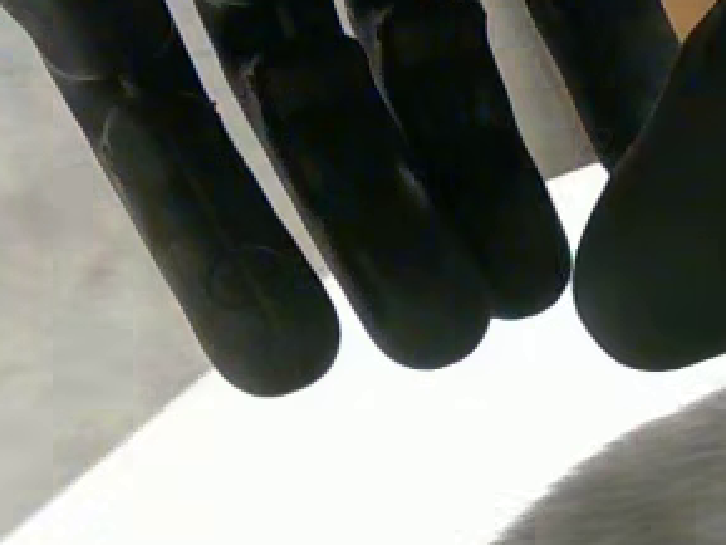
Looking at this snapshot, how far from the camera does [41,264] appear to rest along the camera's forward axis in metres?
0.726

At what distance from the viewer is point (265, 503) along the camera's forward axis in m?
0.442

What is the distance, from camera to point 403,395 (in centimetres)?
47.6

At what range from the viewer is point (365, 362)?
572 mm

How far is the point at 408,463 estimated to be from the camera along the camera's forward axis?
393 mm

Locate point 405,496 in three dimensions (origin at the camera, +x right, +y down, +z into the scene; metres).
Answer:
(0.016, 0.084, 0.366)

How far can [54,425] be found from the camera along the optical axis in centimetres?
69.5

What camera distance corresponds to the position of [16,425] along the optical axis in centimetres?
67.8

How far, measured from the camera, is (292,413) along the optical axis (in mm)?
553

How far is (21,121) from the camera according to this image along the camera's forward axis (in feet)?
2.449
